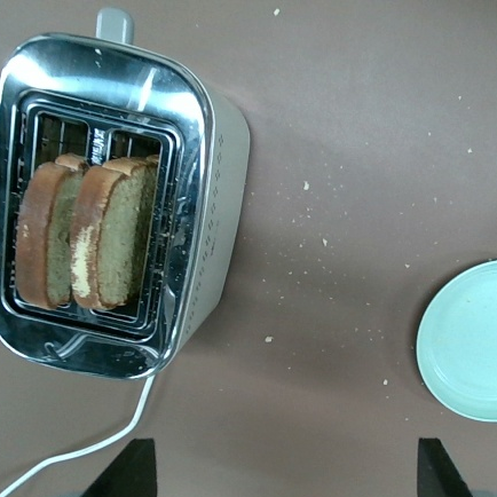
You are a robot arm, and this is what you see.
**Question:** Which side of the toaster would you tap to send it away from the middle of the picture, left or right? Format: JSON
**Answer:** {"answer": "right"}

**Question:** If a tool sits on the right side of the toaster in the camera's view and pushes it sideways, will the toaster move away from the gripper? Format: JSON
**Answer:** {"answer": "yes"}

